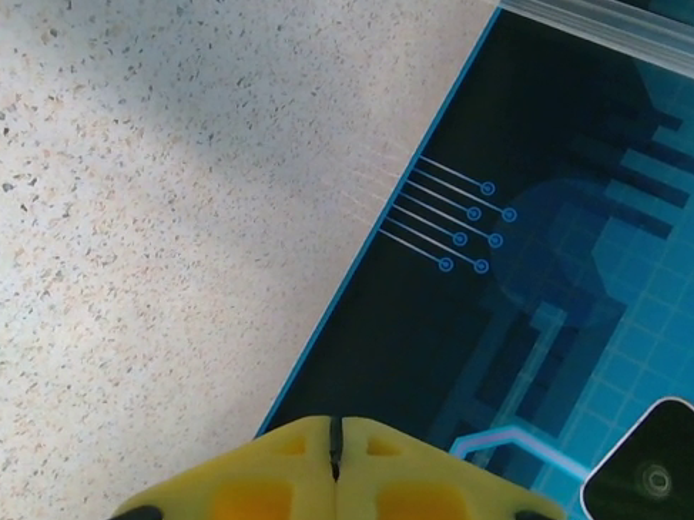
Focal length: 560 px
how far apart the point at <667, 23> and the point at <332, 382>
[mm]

593 mm

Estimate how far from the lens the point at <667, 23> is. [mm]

659 mm

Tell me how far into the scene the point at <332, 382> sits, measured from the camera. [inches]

28 in

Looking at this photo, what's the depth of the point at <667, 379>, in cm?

63 cm

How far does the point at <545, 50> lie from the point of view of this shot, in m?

0.72 m

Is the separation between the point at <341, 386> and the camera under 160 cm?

Yes

